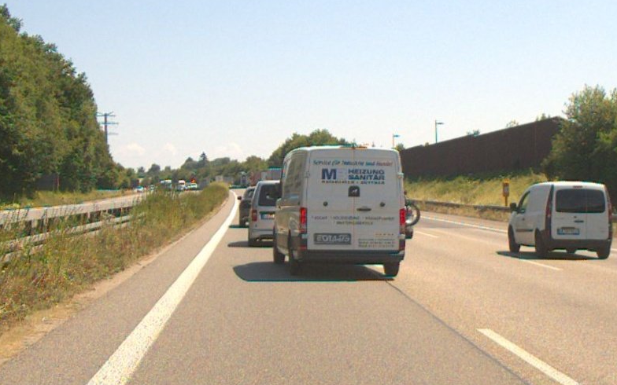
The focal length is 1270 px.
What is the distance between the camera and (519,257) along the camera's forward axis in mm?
30809

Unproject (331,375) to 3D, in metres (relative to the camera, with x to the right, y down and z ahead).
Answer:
(0.19, 1.48, 10.75)

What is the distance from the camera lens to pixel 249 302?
17.9 metres

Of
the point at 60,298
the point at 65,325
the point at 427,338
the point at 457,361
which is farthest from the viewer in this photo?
the point at 60,298

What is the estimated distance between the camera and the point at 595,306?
17974mm

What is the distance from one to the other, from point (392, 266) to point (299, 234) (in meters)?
1.83

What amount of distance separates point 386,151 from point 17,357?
34.9ft

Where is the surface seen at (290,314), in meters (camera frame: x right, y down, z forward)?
(-0.24, 1.47, 16.02)

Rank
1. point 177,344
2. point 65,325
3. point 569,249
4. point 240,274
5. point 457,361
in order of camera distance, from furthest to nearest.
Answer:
1. point 569,249
2. point 240,274
3. point 65,325
4. point 177,344
5. point 457,361

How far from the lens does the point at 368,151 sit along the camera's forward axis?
21.6 meters

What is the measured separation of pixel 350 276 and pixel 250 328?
8.93m

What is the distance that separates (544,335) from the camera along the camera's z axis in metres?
14.1

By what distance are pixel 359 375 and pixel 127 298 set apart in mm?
8037

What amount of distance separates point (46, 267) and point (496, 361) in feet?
29.2

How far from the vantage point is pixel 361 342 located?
13211mm

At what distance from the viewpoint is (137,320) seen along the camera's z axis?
602 inches

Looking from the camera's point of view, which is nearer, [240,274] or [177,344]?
[177,344]

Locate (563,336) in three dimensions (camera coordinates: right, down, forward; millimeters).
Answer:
(2820, 1522, 14135)

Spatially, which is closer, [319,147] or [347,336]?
[347,336]

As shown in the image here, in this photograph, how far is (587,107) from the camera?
65.5 metres

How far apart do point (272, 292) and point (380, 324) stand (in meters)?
4.67

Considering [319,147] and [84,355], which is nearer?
[84,355]

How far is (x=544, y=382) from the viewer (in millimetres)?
10549
